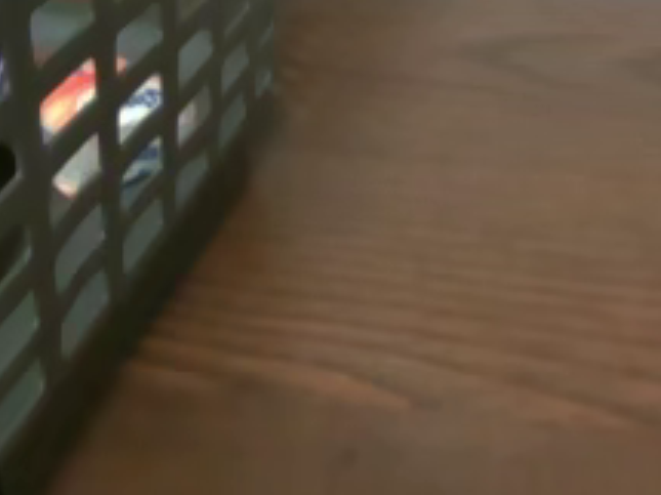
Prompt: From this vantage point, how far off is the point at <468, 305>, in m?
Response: ~0.367 metres

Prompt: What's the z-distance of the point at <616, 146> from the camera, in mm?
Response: ~445 millimetres

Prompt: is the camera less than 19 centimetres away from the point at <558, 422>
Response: no

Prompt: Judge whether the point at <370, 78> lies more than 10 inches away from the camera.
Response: yes

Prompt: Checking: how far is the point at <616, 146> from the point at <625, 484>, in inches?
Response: ~7.5 inches

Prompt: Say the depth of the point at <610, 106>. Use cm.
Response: ~47.3 centimetres

